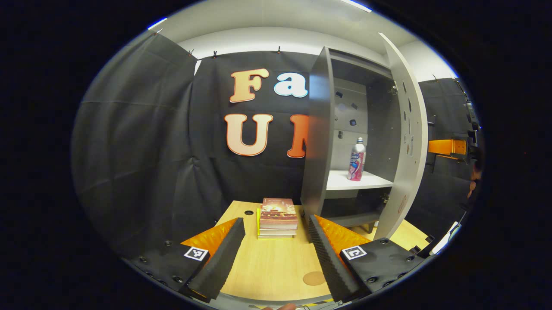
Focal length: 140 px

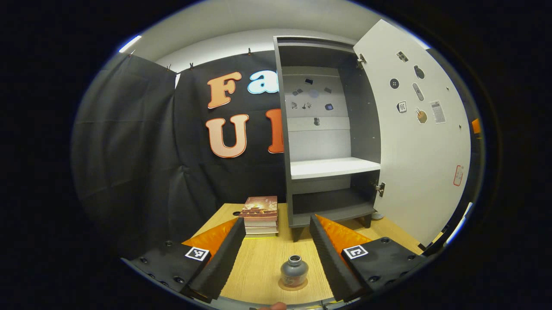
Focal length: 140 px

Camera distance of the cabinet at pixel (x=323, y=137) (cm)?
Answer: About 71.1 cm
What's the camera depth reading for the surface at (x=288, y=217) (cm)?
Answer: About 45.3 cm
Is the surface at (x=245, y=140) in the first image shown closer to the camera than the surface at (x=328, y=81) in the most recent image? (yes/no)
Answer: No
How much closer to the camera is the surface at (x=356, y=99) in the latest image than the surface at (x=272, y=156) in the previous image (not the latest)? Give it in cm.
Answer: 39.1 cm
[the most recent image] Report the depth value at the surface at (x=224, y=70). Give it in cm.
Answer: About 87.1 cm
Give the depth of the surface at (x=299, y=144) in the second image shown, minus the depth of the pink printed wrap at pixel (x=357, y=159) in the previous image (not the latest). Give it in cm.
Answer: 20.2 cm
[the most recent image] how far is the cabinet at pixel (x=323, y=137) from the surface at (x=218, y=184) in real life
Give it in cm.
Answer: About 81.1 cm
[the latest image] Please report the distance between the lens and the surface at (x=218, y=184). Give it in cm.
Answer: About 96.2 cm
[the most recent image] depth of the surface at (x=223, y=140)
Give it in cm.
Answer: About 91.7 cm
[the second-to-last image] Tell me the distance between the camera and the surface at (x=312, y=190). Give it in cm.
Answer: About 57.5 cm
